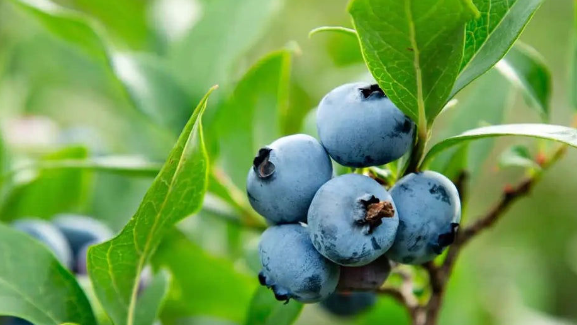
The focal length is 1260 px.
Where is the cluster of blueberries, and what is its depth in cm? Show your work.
Position in the image: (348, 205)
Edge pixels: (308, 302), (387, 97)
Apparent size = sqrt((387 - 308)^2 + (302 - 97)^2) = 220 px
Physical size: about 2.9 cm
Distance = focal length * physical size / apparent size = 1260 * 2.9 / 220 = 16.6 cm
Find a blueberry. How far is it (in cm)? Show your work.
Position in the image: (362, 126)
Edge pixels: (317, 107), (410, 147)
Apparent size = sqrt((410 - 317)^2 + (147 - 107)^2) = 101 px
Physical size: about 1.3 cm
Distance = focal length * physical size / apparent size = 1260 * 1.3 / 101 = 16.2 cm
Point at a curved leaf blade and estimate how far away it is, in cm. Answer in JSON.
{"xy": [148, 234], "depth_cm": 17.2}
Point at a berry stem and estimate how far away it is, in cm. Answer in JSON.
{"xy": [445, 270], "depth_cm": 18.5}
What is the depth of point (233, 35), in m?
0.226
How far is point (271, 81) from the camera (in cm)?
21.0
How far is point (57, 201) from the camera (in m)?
0.228
